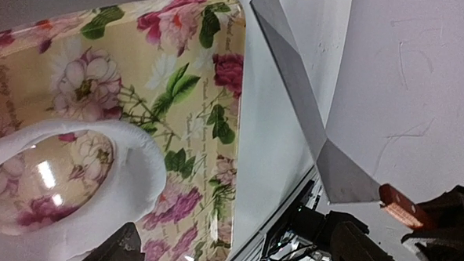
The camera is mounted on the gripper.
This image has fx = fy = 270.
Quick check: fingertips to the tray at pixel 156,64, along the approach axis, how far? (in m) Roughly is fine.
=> Close to 0.07 m.
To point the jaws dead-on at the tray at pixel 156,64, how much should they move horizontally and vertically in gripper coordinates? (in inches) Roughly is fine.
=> Go 2 in to the left and 2 in up.
